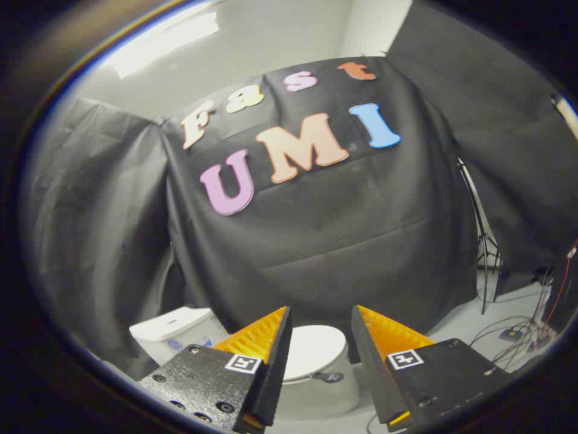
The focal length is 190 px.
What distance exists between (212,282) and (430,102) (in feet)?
5.417

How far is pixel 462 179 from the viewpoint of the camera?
65.3 cm

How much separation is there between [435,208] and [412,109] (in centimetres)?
64.1

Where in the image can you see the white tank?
[174, 328]

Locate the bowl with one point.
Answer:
[318,395]

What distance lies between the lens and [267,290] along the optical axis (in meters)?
0.793

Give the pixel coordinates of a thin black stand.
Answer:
(484, 253)

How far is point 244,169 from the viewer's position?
92.9cm

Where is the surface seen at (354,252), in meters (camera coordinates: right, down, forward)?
(0.259, 0.164, 0.728)

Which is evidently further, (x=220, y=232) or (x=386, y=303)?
(x=220, y=232)

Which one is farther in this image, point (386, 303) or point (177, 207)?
point (177, 207)

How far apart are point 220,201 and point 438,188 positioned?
1044mm

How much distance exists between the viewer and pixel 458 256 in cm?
62.3

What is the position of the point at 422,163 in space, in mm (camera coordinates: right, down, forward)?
(580, -283, 684)

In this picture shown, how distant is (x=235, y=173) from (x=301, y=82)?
2.620 feet

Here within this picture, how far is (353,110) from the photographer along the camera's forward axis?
83.0cm

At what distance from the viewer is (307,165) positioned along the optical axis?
84.0 centimetres

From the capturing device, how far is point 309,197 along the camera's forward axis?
0.814 m

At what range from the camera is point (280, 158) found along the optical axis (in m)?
0.882
